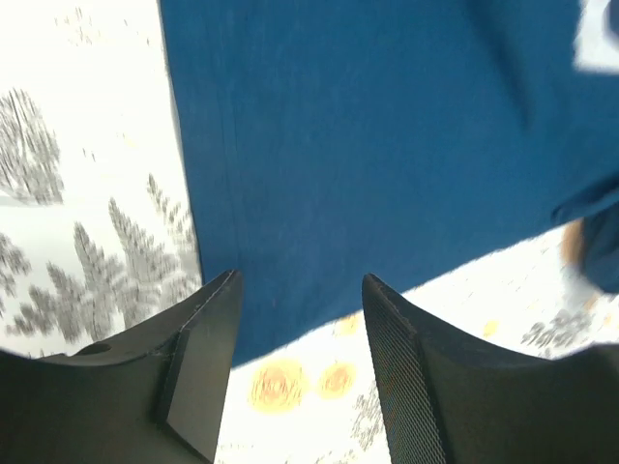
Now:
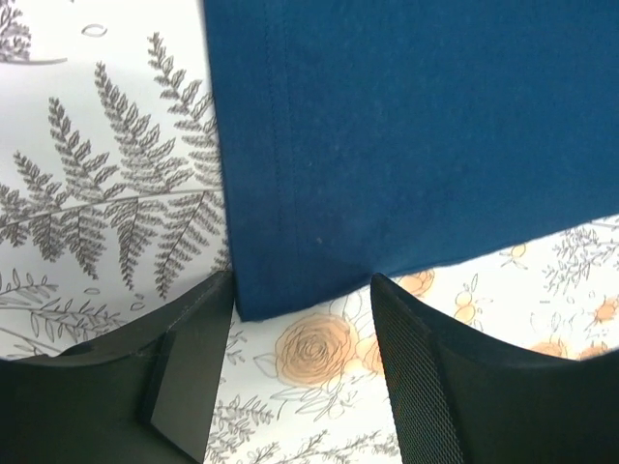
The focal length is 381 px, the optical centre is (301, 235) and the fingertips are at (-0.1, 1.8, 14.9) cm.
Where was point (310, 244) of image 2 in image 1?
[267, 305]
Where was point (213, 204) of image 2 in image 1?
[193, 284]
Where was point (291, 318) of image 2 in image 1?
[257, 363]
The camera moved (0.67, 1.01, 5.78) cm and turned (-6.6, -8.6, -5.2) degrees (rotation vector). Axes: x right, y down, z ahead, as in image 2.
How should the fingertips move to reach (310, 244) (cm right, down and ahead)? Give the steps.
Same point in image 1: (267, 305)
Lens distortion: small
Without the rotation = (267, 305) rotated by (6.6, 8.6, 5.2) degrees = (320, 259)
Parallax in y = 259 - 244 = 15 px
Pixels from centre = 259 - 235 = 24 px
Depth = (focal length · move down - pixels from centre · move ahead) / parallax = (381 · 1.01 - 24 · 5.78) / 15 = (384.81 - 138.72) / 15 = 246.09 / 15 = 16.4 cm
Right of the camera = (x - centre x) · depth / focal length = (310 - 301) · 16.4 / 381 = 0.4 cm
Down from the camera = (y - centre y) · depth / focal length = (244 - 235) · 16.4 / 381 = 0.4 cm
From the fingertips = (right, down, depth) - fingertips = (0.4, 0.4, 16.4) - (-0.1, 1.8, 14.9) = (0.5, -1.4, 1.5) cm
Would the fingertips close on that exact spot? no
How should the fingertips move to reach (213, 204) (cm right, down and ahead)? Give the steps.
Same point in image 1: (193, 284)
Lens distortion: small
Without the rotation = (193, 284) rotated by (6.6, 8.6, 5.2) degrees = (251, 232)
Parallax in x = 251 - 213 = 38 px
Pixels from centre = 251 - 301 = -50 px
Depth = (focal length · move right - pixels from centre · move ahead) / parallax = (381 · 0.67 - (-50) · 5.78) / 38 = (255.27 - (-289)) / 38 = 544.27 / 38 = 14.3 cm
Right of the camera = (x - centre x) · depth / focal length = (213 - 301) · 14.3 / 381 = -3.3 cm
Down from the camera = (y - centre y) · depth / focal length = (204 - 235) · 14.3 / 381 = -1.2 cm
From the fingertips = (right, down, depth) - fingertips = (-3.3, -1.2, 14.3) - (-0.1, 1.8, 14.9) = (-3.2, -3.0, -0.6) cm
Would the fingertips close on that exact spot? no
